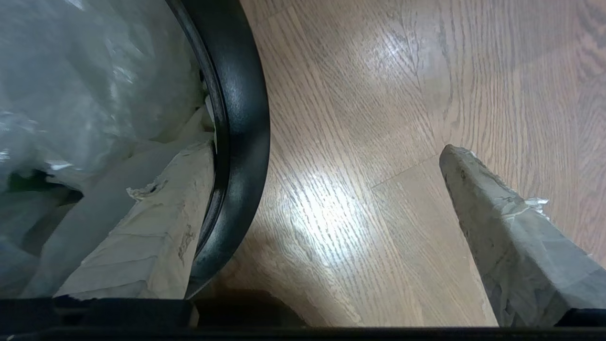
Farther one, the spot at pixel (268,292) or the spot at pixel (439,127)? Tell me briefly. The more distant is the spot at pixel (268,292).
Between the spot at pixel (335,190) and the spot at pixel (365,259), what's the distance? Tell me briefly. Looks like 0.162 m.
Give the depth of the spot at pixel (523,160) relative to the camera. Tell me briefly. Around 0.558 m.
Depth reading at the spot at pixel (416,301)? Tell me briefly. 0.658 m from the camera.
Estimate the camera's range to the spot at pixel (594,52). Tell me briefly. I'd say 0.493 m.
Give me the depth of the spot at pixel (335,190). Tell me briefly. 0.529 m.
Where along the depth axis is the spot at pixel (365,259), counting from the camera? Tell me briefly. About 0.591 m.
